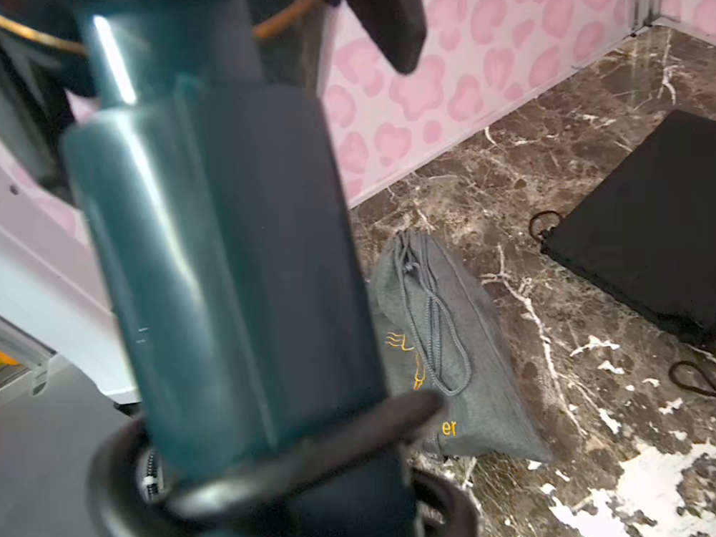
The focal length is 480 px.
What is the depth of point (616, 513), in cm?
37.1
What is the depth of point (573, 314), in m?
0.48
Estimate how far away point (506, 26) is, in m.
0.70
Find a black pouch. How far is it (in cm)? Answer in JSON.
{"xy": [699, 226], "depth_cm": 47.6}
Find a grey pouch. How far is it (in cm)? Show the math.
Position in the image: (442, 349)
Endpoints: (397, 234), (483, 454)
Size in pixels = √((483 - 397)² + (454 - 234)²) = 236 px
True size ≈ 20.1 cm
Distance from the camera = focal length · true size / size in pixels = 480 · 20.1 / 236 = 40.9 cm
